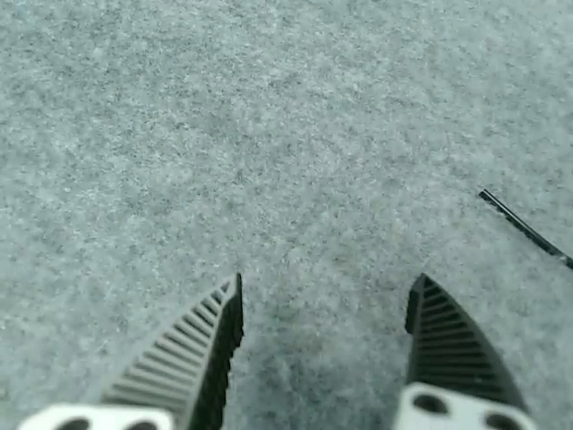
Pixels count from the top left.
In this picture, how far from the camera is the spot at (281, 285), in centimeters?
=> 17.3 centimeters
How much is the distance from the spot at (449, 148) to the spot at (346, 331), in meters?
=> 0.116 meters
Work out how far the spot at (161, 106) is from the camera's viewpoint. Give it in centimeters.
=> 20.2 centimeters
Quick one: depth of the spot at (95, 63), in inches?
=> 8.1 inches
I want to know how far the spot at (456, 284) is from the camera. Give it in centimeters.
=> 18.6 centimeters
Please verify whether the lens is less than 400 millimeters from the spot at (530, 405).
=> yes
